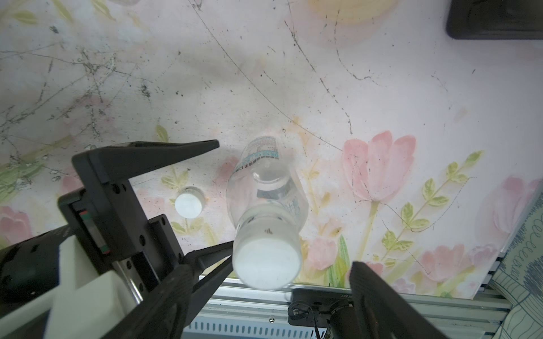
point x=120, y=23 depth value: 21.7cm
line length point x=333, y=55 to point x=127, y=279: 28.3cm
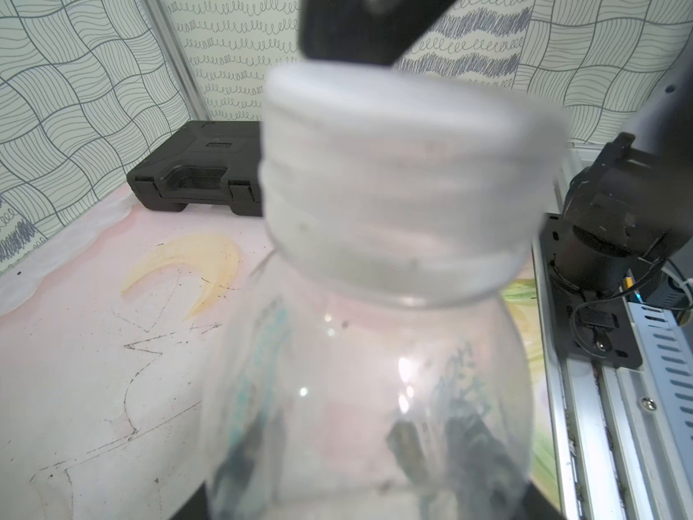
point x=75, y=306 depth value: 39.7cm
line length point x=92, y=392 to point x=75, y=306: 13.6cm
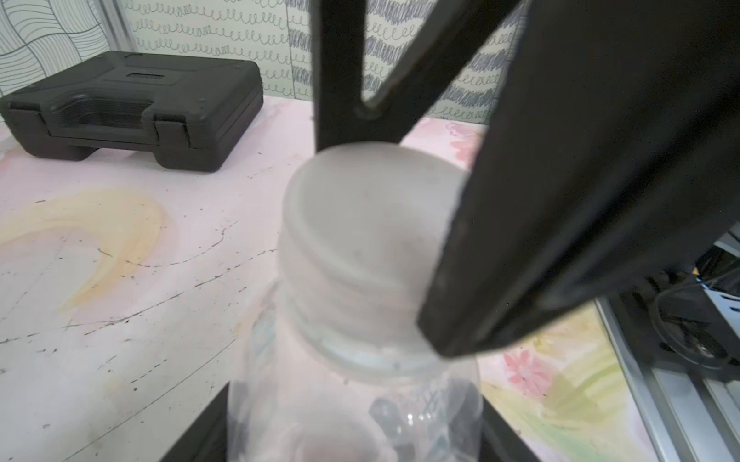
point x=627, y=335 depth value: 24.0cm
line length point x=18, y=427 to point x=565, y=446: 31.0cm
